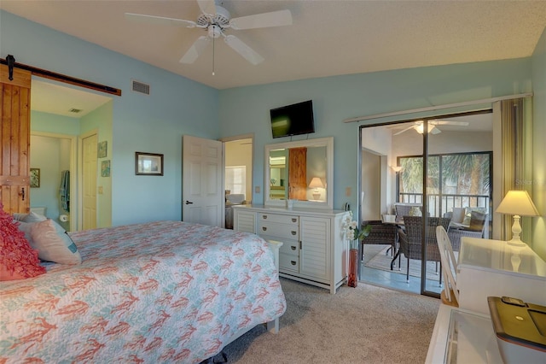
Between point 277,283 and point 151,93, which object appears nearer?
point 277,283

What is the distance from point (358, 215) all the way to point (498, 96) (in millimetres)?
1906

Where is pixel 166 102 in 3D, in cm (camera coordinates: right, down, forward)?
(-167, -125, 399)

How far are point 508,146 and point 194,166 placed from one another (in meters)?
4.01

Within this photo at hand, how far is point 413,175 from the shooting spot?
321cm

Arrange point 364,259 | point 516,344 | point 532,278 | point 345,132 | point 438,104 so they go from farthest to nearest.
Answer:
point 364,259 > point 345,132 > point 438,104 > point 532,278 > point 516,344

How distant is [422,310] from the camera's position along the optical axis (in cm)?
262

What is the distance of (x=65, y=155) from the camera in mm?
5223

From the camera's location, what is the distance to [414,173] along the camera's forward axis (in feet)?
10.5

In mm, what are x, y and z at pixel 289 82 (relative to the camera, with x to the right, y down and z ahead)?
(258, -1539, 3934)

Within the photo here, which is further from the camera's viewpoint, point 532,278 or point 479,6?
point 479,6

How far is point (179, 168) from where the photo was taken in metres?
4.18

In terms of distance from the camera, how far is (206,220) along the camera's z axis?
445 centimetres

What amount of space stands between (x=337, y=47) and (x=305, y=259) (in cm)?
250

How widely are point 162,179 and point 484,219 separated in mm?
4219

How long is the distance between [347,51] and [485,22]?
119 centimetres

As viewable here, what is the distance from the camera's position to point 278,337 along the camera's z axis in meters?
2.13

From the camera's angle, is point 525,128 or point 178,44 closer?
point 525,128

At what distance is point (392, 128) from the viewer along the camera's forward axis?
332 cm

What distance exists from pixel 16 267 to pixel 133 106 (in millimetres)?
2952

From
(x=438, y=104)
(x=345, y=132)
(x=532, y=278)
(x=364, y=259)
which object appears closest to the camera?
(x=532, y=278)

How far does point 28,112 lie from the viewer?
2.71m

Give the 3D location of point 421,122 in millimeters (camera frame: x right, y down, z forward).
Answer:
(1781, -714, 3057)
